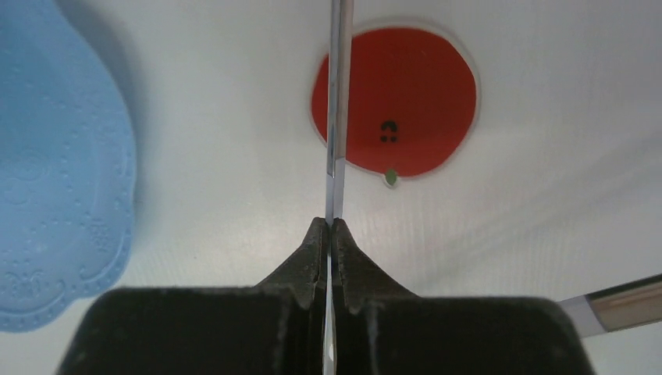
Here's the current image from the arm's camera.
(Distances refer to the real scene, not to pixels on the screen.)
What's the straight distance from pixel (530, 129) over to pixel (347, 232)? Roughly is fine.
=> 121mm
What's the straight distance from pixel (63, 156) over to pixel (80, 308)? Roughly is fine.
=> 122mm
What's the straight distance from pixel (67, 211) over to pixel (403, 35)? Roughly is fine.
=> 234mm
What is the distance between the camera and pixel (80, 308)? Roughly is fine.
=> 251mm
Of the two, pixel (403, 35) and pixel (63, 156), which one is farther back?
=> pixel (63, 156)
